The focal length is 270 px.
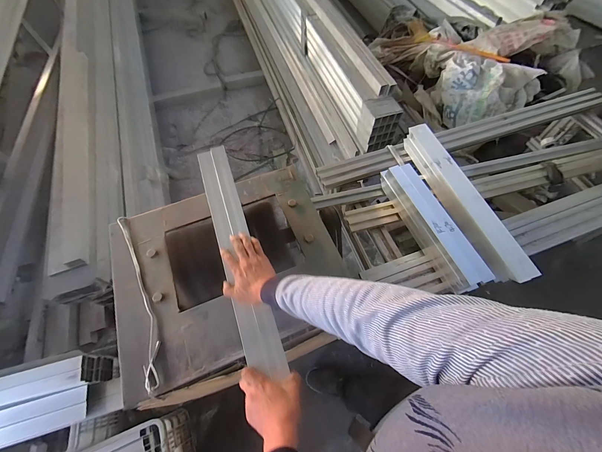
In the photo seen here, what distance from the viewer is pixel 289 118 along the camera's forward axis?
1.880 m

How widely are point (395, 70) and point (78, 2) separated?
231.4 centimetres

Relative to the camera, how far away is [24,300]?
133.3 cm

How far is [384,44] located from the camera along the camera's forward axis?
2.003 meters

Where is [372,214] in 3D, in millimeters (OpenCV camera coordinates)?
(281, -46, 1039)

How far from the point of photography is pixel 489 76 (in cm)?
156.5

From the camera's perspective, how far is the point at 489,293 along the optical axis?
4.565 feet

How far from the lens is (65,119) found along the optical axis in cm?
126.7

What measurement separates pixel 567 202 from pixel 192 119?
2.185m

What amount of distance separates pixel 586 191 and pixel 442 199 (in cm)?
53.2

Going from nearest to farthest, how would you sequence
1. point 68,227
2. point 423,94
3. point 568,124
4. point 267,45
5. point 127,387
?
point 127,387
point 68,227
point 568,124
point 423,94
point 267,45

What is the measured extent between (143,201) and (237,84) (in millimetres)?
1293

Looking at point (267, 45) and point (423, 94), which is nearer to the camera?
point (423, 94)

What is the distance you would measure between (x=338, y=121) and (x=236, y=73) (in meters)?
1.097

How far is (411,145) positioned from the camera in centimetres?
108.7

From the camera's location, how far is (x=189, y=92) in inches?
81.86

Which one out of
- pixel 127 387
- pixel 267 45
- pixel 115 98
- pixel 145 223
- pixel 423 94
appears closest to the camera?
pixel 127 387

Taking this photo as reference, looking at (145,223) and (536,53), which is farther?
(536,53)

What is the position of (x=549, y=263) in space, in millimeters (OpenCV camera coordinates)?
(1427, 217, 1530)

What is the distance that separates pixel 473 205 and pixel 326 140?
989mm

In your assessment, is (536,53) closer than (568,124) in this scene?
No

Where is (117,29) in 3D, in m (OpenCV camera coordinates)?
(-1.368, -1.471, 1.990)

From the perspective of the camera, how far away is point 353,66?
144.1 centimetres
